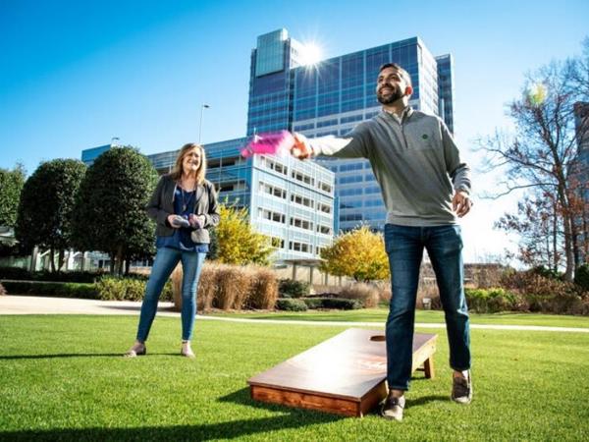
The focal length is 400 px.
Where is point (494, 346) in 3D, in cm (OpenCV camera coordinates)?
(283, 177, 564)

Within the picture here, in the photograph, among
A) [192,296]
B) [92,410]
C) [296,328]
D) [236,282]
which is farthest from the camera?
[236,282]

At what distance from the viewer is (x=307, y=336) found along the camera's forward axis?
6328 mm

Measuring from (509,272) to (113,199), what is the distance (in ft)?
70.8

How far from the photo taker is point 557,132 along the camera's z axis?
21172 mm

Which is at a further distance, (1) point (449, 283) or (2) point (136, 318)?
(2) point (136, 318)

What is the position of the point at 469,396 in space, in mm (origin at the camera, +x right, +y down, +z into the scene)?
(1148, 1148, 2611)

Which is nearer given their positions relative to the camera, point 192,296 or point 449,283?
point 449,283

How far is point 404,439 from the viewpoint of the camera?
1859 mm

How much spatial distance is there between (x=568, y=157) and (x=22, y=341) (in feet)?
80.8

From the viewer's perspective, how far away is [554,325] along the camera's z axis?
10391 mm

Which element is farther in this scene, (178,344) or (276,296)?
(276,296)

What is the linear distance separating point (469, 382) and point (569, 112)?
23491mm

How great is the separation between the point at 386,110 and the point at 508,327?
8365mm

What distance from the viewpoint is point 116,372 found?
2.98 meters

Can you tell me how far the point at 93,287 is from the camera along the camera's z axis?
17047mm

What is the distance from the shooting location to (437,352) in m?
4.94

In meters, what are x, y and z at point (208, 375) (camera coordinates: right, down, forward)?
(-0.66, 1.18, 3.05)

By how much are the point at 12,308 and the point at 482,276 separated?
25.8 m

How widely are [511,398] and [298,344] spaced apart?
2.97 metres

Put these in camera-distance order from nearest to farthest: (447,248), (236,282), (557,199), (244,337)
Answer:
(447,248) → (244,337) → (236,282) → (557,199)

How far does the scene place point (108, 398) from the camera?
7.63ft

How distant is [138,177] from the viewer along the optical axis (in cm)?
2105
